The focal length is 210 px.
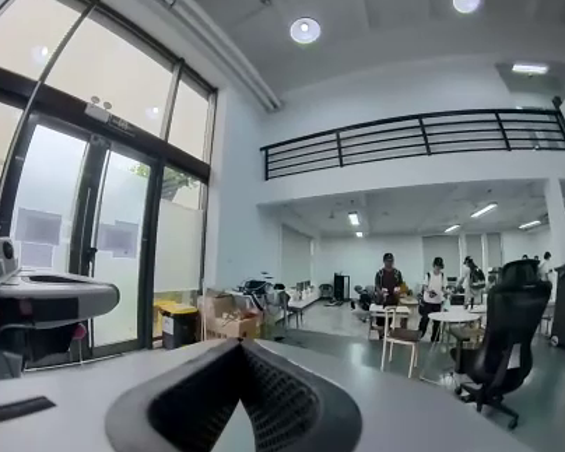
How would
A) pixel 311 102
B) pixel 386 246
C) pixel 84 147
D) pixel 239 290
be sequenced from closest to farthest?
1. pixel 84 147
2. pixel 239 290
3. pixel 311 102
4. pixel 386 246

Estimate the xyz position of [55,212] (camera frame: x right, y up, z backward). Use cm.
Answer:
(-210.8, 16.4, -129.8)

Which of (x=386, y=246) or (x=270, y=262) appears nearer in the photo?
(x=270, y=262)

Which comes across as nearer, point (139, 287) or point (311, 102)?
point (139, 287)

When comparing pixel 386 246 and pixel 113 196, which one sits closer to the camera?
pixel 113 196

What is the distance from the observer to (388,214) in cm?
551.2

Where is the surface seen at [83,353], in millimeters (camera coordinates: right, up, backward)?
(-1967, -1304, -1336)

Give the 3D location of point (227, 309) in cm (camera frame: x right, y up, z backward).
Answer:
(-71.8, -112.8, -262.3)

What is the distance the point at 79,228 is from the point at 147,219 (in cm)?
84.7

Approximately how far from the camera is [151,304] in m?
2.17

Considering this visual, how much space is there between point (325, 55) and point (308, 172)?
9.790ft

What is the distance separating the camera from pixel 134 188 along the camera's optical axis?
84.67 inches

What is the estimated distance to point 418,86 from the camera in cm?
351.4

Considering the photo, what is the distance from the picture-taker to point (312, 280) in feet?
26.73

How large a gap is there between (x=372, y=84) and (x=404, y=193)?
2.31 m

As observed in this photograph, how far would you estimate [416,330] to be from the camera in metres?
2.13

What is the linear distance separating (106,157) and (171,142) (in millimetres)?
1153

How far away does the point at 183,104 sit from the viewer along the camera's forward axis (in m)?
3.08

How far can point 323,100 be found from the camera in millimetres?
4256

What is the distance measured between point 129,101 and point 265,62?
357.2 centimetres

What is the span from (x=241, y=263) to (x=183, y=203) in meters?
1.45

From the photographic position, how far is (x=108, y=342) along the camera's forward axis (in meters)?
1.64

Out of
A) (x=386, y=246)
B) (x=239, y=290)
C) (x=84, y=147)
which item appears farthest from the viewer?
(x=386, y=246)
